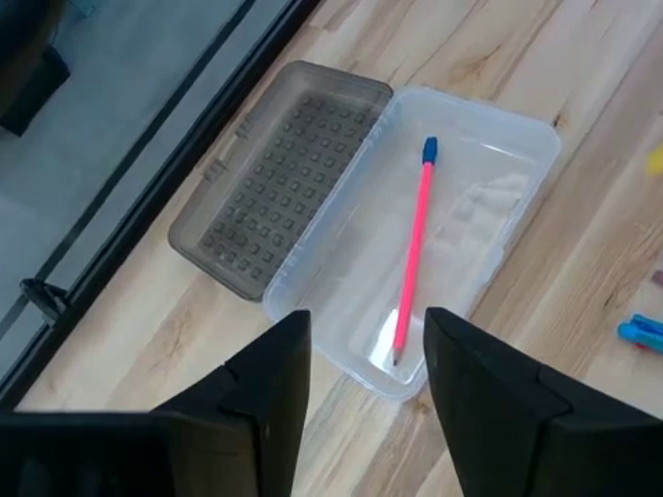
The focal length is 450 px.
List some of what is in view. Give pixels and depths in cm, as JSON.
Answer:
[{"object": "pink pencil", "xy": [412, 249], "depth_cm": 33.6}]

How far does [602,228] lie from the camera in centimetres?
30.2

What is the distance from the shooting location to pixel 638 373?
264mm

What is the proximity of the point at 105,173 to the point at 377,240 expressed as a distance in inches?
81.17

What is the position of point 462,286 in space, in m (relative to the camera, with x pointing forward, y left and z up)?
(0.322, -0.094, -0.027)

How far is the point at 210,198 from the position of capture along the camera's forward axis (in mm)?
431

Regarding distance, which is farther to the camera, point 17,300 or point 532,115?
point 17,300

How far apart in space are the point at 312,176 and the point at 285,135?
0.200ft

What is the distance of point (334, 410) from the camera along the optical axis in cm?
32.5

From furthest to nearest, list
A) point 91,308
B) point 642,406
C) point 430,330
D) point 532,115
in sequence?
1. point 91,308
2. point 532,115
3. point 642,406
4. point 430,330

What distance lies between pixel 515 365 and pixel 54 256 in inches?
90.99

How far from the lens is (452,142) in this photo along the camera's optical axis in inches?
14.35

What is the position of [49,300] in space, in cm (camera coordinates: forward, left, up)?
(45.5, 29.1, -5.3)

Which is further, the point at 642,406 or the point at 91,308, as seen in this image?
the point at 91,308

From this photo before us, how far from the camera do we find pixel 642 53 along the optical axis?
33.8cm

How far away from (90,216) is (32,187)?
55.4cm

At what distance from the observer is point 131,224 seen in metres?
0.47

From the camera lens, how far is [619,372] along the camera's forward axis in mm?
268
